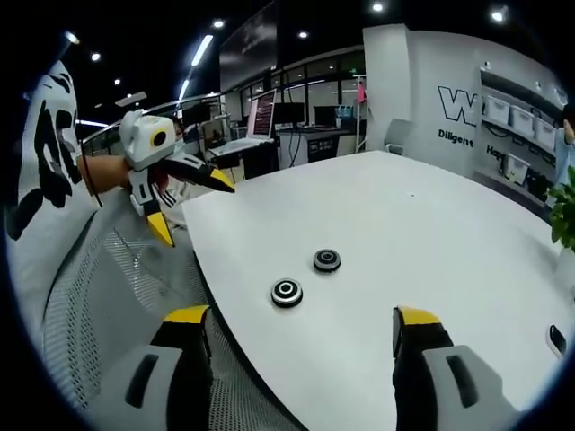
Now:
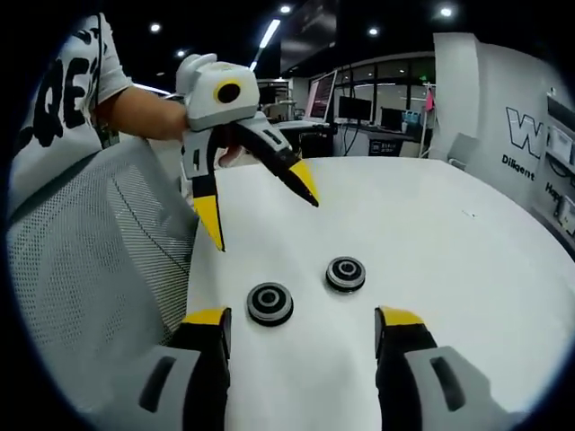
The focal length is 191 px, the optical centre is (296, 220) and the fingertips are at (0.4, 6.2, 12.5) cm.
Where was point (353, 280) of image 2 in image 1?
[333, 263]
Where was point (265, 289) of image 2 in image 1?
[282, 283]
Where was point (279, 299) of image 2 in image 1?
[293, 287]
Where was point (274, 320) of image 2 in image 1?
[292, 302]
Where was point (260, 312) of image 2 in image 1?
[282, 298]
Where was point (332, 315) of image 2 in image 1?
[326, 288]
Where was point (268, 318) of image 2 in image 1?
[288, 302]
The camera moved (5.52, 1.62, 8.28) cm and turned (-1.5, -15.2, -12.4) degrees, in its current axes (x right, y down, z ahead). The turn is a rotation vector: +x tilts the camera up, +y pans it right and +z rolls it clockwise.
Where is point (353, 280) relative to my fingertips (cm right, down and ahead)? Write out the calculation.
Match in image 1: (333, 263)
Lens distortion: too large to triangulate
Depth ≈ 17.8 cm
Right of the camera ≈ 5.7 cm
Down from the camera ≈ 6.0 cm
From the fingertips = (right, down, depth) − fingertips = (5.7, 6.0, 17.8) − (0.4, 6.2, 12.5) = (5.3, -0.2, 5.3) cm
Between the fingers? no
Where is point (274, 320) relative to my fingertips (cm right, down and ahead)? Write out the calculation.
Match in image 1: (292, 302)
Lens distortion: small
Corrected for the turn = (292, 302) rotated by (1.5, 15.2, 12.4) degrees = (326, 300)
Parallax in x = 326 − 274 = 52 px
Pixels from centre = 326 − 296 = 30 px
Depth = (focal length × move right − pixels from centre × move ahead) ÷ parallax = (191 × 5.52 − 30 × 8.28) ÷ 52 = (1054.32 − 248.4) ÷ 52 = 805.92 ÷ 52 = 15.5 cm
Right of the camera ≈ -2.0 cm
Down from the camera ≈ 9.1 cm
From the fingertips = (right, down, depth) − fingertips = (-2.0, 9.1, 15.5) − (0.4, 6.2, 12.5) = (-2.4, 2.9, 3.0) cm
Between the fingers? no
